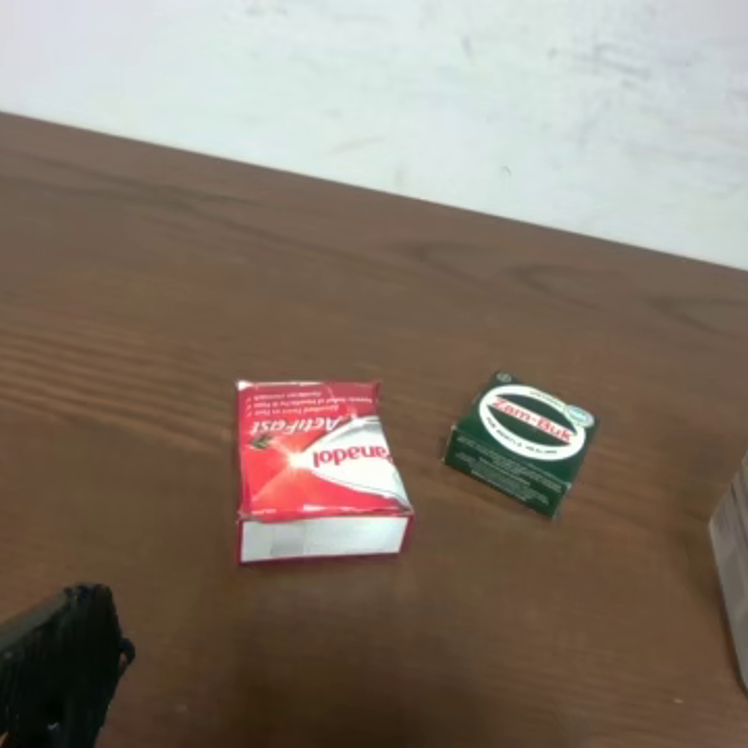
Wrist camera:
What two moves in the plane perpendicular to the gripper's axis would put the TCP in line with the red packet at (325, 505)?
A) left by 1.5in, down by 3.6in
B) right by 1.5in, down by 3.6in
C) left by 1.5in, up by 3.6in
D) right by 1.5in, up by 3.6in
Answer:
A
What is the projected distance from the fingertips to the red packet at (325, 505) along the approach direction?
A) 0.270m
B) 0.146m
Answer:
B
